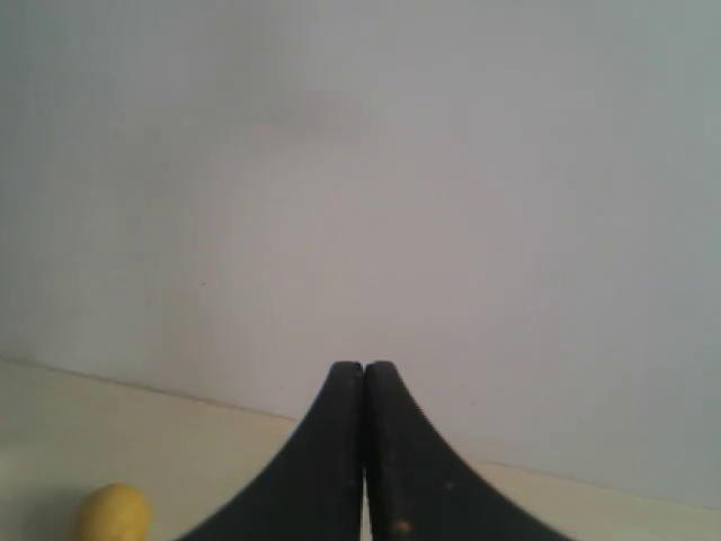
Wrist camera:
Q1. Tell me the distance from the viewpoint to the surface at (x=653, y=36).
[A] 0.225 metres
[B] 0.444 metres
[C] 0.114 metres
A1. B

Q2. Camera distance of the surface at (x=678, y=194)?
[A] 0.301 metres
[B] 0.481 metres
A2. B

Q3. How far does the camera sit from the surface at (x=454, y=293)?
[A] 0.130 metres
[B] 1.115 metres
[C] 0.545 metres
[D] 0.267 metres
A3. C

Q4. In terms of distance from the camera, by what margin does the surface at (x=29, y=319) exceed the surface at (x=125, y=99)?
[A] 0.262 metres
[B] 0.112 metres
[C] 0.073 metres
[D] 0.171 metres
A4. B

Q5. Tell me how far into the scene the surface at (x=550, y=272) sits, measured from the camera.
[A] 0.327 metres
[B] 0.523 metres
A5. B

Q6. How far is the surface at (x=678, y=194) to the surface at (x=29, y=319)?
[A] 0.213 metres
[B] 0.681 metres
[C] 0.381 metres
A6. B

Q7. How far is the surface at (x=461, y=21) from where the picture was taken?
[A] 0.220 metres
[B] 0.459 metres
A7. B

